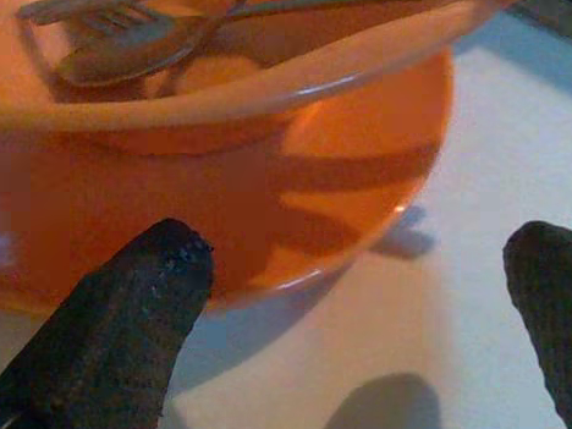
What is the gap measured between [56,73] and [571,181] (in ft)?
0.541

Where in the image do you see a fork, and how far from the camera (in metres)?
[141,32], 0.157 metres

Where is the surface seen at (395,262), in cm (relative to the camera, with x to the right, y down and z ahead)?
(3.0, 1.3, 13.4)

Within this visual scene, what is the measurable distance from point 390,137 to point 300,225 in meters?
0.042

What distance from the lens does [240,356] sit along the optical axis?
11.9 centimetres

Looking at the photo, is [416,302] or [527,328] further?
[416,302]

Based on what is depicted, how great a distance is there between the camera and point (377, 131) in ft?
0.498

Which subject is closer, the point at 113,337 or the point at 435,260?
the point at 113,337

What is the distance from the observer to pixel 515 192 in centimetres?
15.0

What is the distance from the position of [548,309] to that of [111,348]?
72 mm

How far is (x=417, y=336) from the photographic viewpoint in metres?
0.122

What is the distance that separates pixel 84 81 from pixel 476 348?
0.135 m

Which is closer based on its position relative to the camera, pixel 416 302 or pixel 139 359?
pixel 139 359

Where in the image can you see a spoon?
[122, 59]

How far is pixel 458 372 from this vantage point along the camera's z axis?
4.58 inches

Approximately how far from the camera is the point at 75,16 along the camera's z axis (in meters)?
0.141

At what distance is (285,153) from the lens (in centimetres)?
15.2

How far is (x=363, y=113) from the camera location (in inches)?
6.21

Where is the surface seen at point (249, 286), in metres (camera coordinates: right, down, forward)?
(-0.009, 0.017, 0.119)
